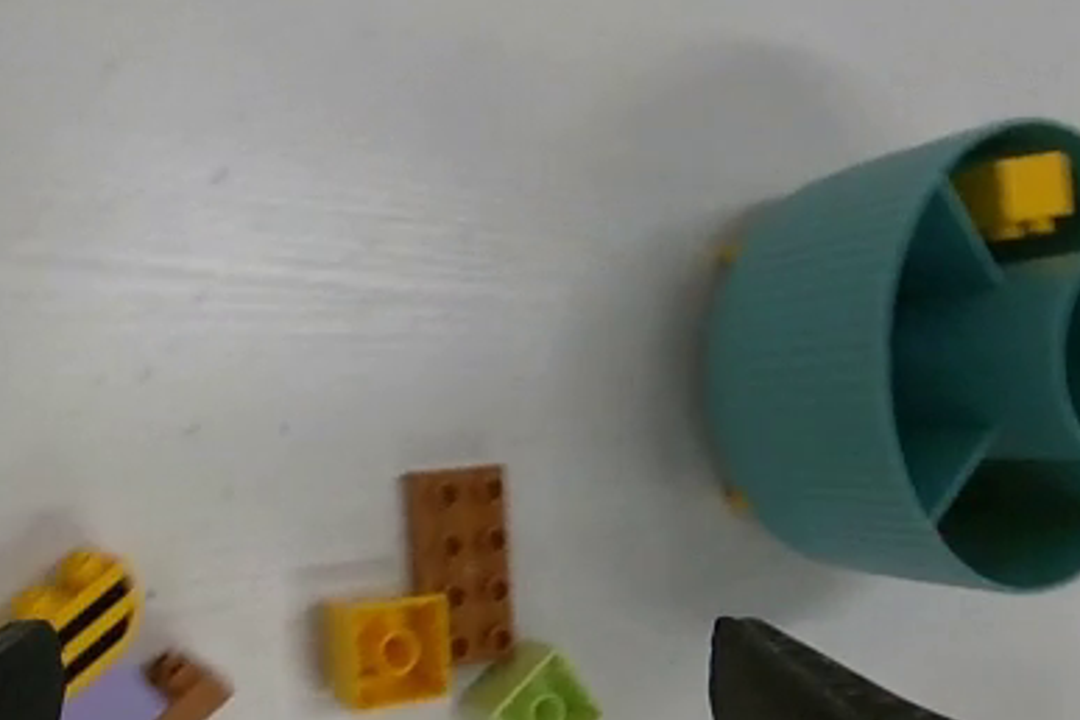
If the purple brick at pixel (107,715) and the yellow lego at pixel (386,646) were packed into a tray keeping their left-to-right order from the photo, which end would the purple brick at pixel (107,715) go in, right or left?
Left
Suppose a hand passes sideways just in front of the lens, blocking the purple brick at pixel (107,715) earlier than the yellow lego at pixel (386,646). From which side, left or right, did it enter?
Left
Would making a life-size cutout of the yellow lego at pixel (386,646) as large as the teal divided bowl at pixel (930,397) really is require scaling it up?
Yes
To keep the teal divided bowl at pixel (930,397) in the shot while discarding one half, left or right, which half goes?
Left
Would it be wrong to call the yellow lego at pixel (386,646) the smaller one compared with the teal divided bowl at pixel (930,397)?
No
